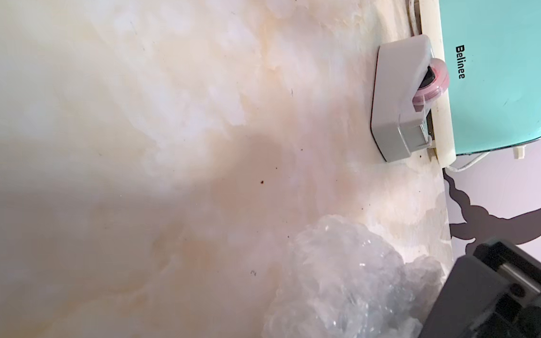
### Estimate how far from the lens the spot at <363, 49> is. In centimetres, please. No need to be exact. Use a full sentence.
From the viewpoint of this photo, the spot at <363, 49> is 30 centimetres away.

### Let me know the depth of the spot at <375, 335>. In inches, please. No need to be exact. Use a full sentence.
The range from the camera to the spot at <375, 335> is 4 inches.

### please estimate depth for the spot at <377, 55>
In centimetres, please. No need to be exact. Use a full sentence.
The estimated depth of the spot at <377, 55> from the camera is 33 centimetres.

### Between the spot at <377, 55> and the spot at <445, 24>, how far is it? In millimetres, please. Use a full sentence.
Between the spot at <445, 24> and the spot at <377, 55>, the distance is 207 millimetres.

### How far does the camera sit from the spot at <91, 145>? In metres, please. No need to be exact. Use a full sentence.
The depth of the spot at <91, 145> is 0.10 metres.

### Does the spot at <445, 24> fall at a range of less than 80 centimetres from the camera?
yep

